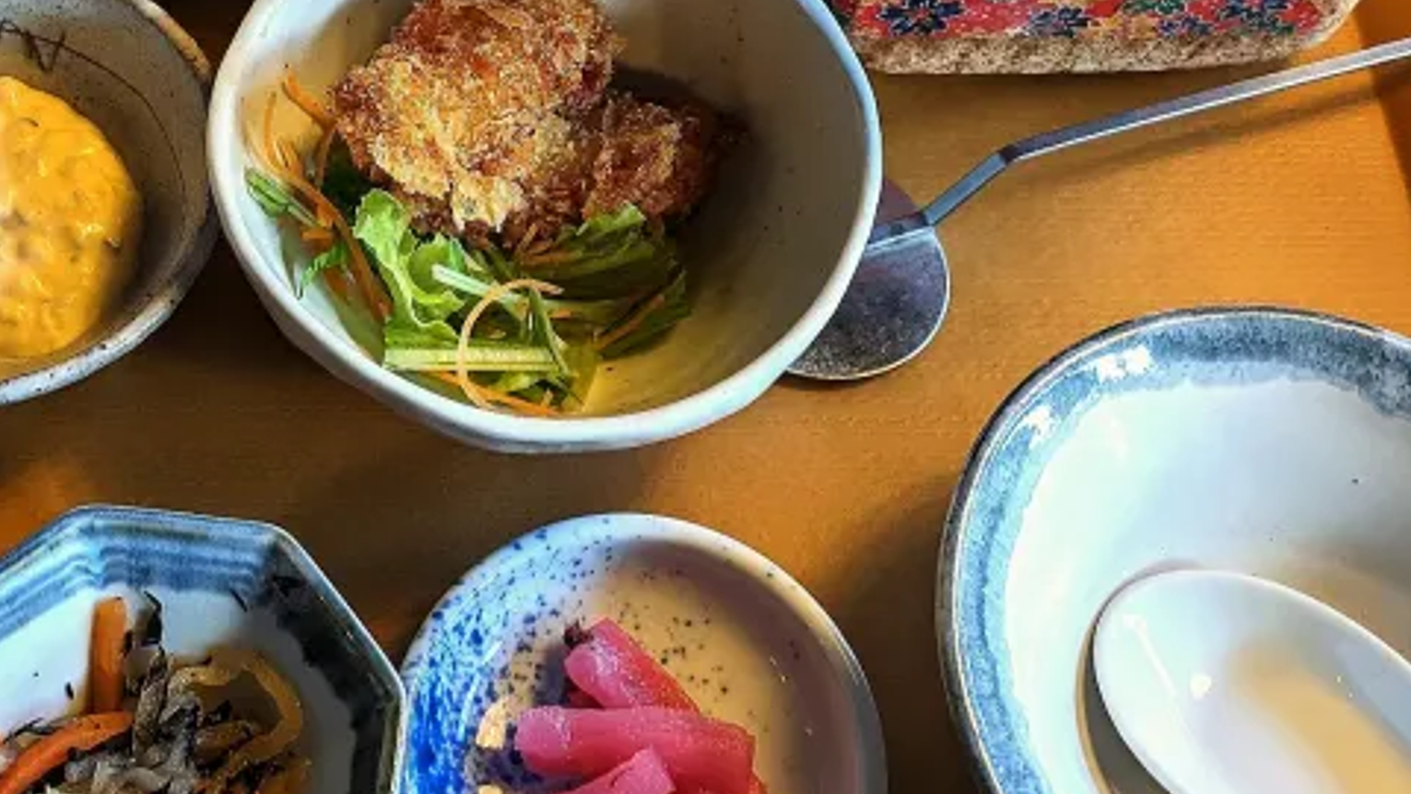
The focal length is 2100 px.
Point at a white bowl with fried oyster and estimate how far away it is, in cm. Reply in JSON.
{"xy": [662, 54], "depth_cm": 44.1}
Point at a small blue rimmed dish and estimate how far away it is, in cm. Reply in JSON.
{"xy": [33, 677], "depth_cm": 36.3}
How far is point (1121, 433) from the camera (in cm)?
37.9
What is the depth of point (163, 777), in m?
0.355
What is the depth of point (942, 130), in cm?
45.5
